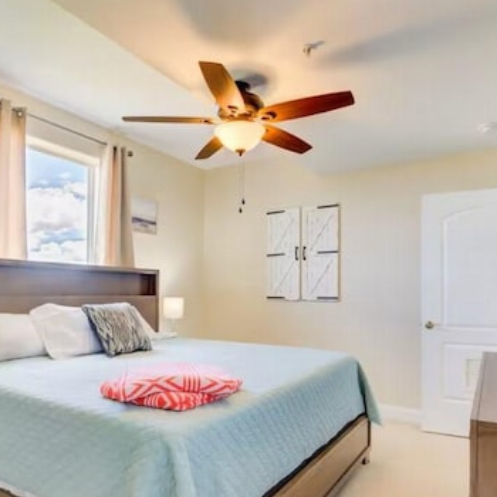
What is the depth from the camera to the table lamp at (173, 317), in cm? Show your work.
Opposite edges: (173, 296), (173, 333)
Real size across the view ≈ 37.7 cm
Size in the image = 333 - 296 = 37 px
Focal length ≈ 410 px
Distance = focal length * real size / size in the image = 410 * 37.7 / 37 = 417.8 cm
